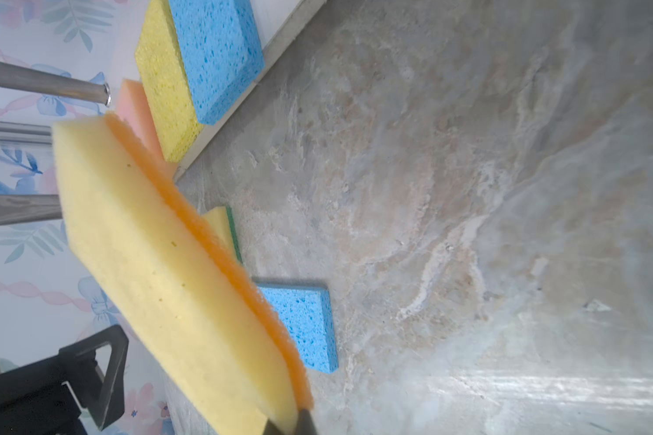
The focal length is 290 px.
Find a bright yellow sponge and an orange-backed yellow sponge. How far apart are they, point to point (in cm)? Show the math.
Bright yellow sponge: pixel (179, 127), depth ≈ 27.2 cm
Orange-backed yellow sponge: pixel (185, 269), depth ≈ 8.1 cm
Gap across the image ≈ 13.7 cm
Depth gap = 27.2 − 8.1 = 19.1 cm
Total distance = √(gap across the image² + depth gap²) = √(13.7² + 19.1²) = 23.5 cm
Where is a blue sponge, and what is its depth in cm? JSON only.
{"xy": [214, 19], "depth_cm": 21.1}
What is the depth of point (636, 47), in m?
0.13
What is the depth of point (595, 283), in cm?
15.2
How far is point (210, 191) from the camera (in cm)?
40.1
